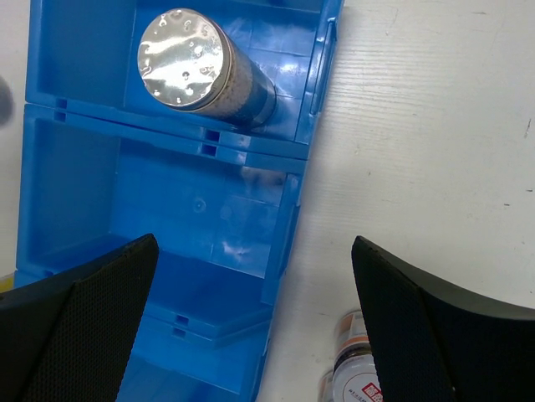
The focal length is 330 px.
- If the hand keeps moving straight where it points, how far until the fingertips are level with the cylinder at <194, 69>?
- 0.103 m
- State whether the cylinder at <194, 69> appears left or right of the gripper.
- left
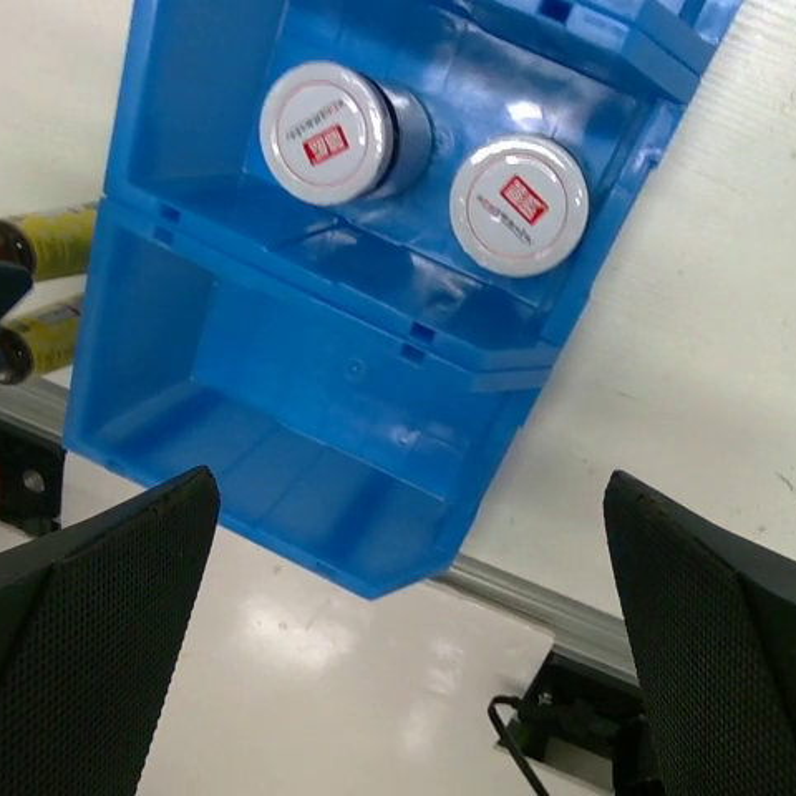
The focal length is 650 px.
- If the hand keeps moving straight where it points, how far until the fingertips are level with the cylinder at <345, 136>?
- 0.195 m
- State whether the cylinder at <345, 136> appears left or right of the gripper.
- left
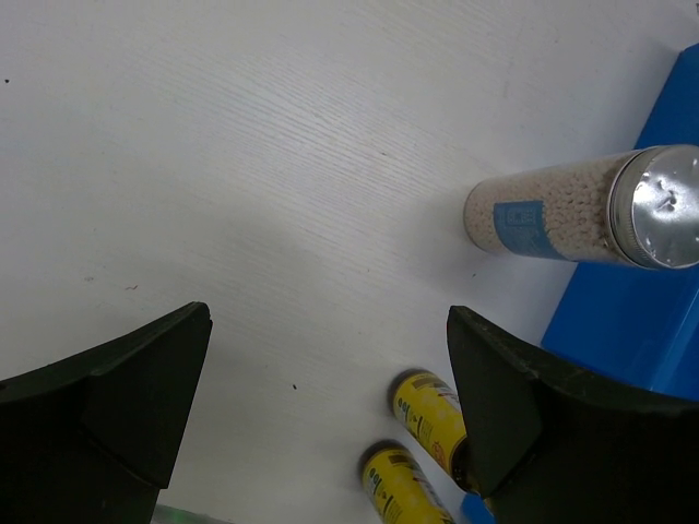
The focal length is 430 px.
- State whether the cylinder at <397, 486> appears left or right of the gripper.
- right
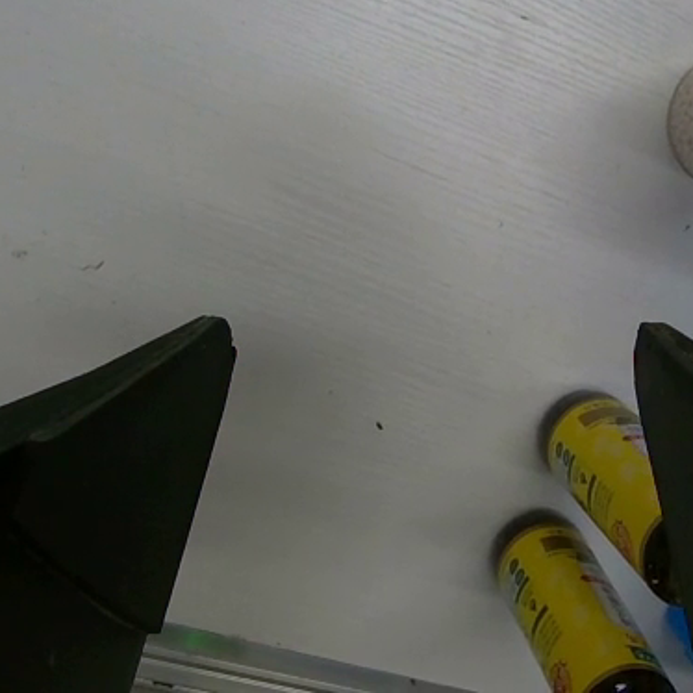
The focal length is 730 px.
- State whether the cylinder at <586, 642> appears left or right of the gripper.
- right
